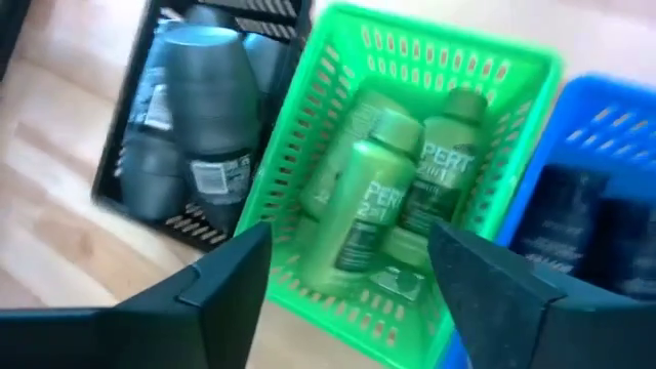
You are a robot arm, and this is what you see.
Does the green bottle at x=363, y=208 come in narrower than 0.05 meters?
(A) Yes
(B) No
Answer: A
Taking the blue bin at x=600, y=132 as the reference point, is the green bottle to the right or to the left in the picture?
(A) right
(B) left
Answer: B
